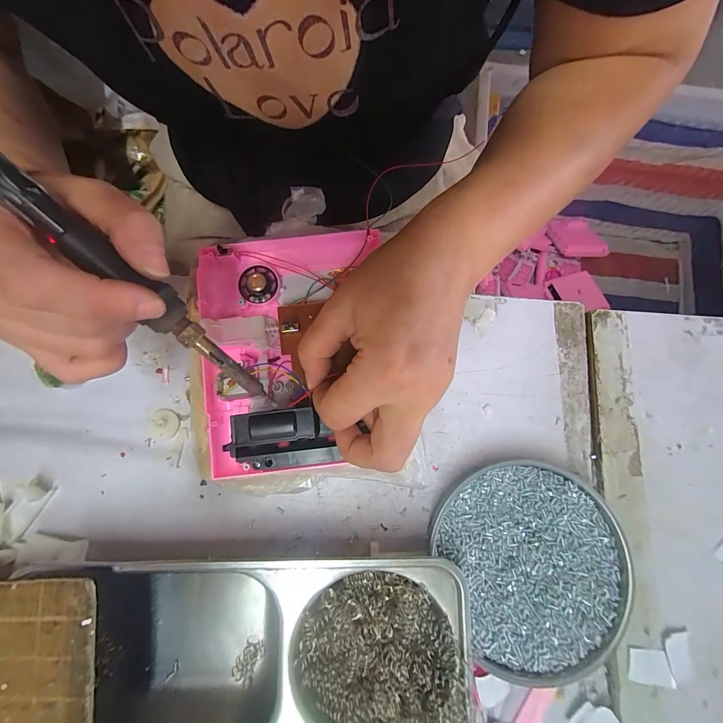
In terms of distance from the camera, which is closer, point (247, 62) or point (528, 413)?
point (247, 62)

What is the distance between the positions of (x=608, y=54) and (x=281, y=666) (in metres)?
0.421

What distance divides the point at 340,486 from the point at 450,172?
343mm

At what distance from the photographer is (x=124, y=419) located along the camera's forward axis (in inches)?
9.91

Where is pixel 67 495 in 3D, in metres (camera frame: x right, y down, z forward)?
(-0.224, 0.102, 0.242)

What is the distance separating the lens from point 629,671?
0.754ft

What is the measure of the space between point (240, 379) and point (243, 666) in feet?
0.673

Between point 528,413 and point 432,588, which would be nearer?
point 432,588

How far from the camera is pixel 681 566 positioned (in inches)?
9.47

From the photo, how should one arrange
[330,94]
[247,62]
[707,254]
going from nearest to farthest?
[247,62]
[330,94]
[707,254]

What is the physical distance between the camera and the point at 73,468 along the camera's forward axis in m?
0.246

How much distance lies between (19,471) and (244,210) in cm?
28.6

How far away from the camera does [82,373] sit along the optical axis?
167 millimetres

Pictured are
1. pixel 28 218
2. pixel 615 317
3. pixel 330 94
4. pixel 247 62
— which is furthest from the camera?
pixel 615 317

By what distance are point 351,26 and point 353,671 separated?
34.9 cm

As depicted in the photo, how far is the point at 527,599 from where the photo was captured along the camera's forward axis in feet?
0.740

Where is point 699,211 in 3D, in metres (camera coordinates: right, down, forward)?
(0.901, -0.400, 0.879)

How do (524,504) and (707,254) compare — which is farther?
(707,254)

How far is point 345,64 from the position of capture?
0.171 metres

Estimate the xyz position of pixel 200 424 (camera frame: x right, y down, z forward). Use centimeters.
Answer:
(-11.0, 4.3, 21.7)

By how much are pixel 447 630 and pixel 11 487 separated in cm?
32.7

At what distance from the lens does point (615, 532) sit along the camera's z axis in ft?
0.755

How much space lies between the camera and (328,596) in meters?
0.202
